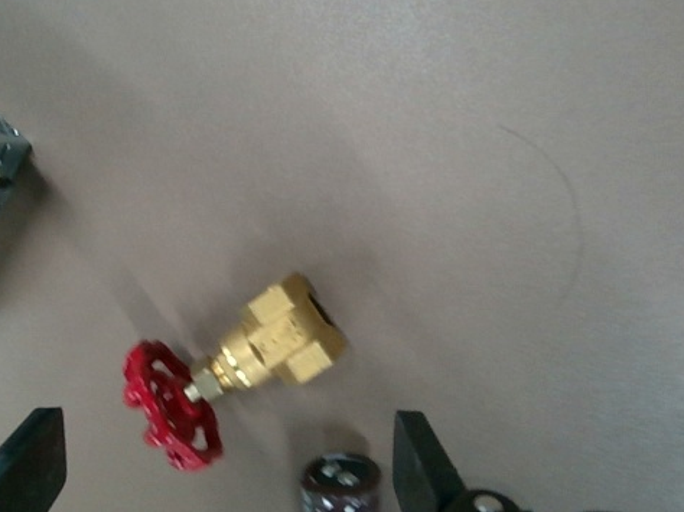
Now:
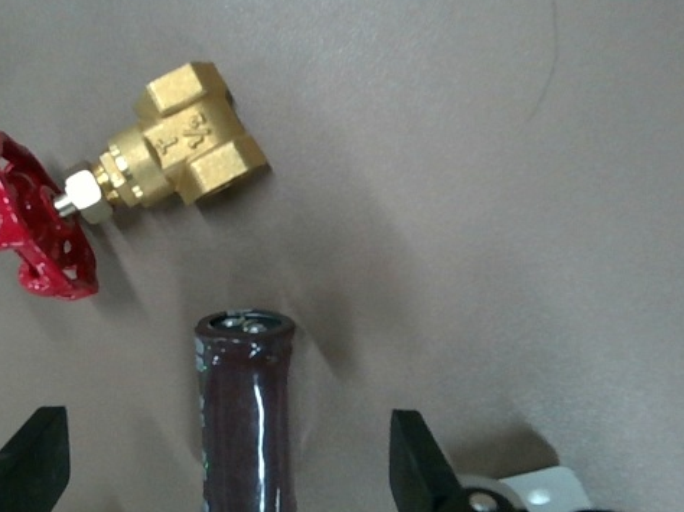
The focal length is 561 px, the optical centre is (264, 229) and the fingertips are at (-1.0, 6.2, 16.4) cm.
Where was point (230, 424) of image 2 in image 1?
out of view
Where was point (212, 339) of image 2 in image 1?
[315, 494]
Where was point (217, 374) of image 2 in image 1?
out of view
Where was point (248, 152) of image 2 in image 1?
[331, 343]
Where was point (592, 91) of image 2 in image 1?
[616, 272]
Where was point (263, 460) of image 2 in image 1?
out of view
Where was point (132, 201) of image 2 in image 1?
[243, 387]
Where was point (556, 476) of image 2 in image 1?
out of view
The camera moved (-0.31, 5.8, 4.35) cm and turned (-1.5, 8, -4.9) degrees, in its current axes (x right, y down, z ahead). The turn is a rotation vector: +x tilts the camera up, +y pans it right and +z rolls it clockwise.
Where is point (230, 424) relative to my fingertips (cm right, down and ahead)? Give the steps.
In image 1: out of view, so can't triangulate
Depth ~ 15.8 cm
Right of the camera = (x - centre x) * depth / focal length = (230 - 264) * 15.8 / 561 = -1.0 cm
Down from the camera = (y - centre y) * depth / focal length = (424 - 229) * 15.8 / 561 = 5.5 cm
Offset = (right, down, depth) - fingertips = (-1.0, 5.5, 15.8) - (-1.0, 6.2, 16.4) = (0.0, -0.7, -0.6) cm
Between the fingers? yes
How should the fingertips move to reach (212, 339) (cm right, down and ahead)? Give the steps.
In image 1: (315, 494)
Lens distortion: small
Corrected for the turn = (315, 494) rotated by (1.5, -8, 4.9) degrees = (215, 476)
Shift in y = 476 - 339 = 137 px
Pixels from centre = 476 - 229 = 247 px
Depth = (focal length * move down - pixels from centre * move ahead) / shift = (561 * 5.8 - 247 * 4.35) / 137 = (3253.8 - 1074.45) / 137 = 2179.35 / 137 = 15.9 cm
Right of the camera = (x - centre x) * depth / focal length = (212 - 264) * 15.9 / 561 = -1.5 cm
Down from the camera = (y - centre y) * depth / focal length = (339 - 229) * 15.9 / 561 = 3.1 cm
Offset = (right, down, depth) - fingertips = (-1.5, 3.1, 15.9) - (-1.0, 6.2, 16.4) = (-0.5, -3.1, -0.5) cm
Between the fingers? no
